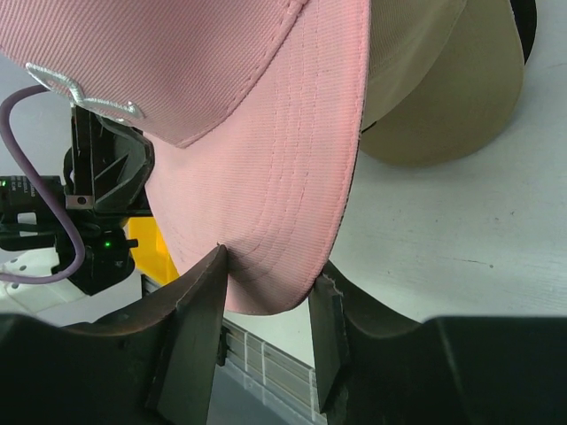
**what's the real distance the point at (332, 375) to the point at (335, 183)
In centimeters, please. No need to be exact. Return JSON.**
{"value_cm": 5}

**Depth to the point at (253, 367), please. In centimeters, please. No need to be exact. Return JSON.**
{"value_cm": 52}

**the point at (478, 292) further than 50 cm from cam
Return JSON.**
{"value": false}

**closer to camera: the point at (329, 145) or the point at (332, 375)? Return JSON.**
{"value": "point at (332, 375)"}

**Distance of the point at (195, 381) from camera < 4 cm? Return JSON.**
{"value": false}

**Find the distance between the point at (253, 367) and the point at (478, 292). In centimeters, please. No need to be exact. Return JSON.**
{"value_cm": 37}

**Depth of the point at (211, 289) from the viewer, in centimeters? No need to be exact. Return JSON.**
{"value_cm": 11}

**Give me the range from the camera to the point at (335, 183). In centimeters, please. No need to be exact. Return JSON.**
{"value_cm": 10}

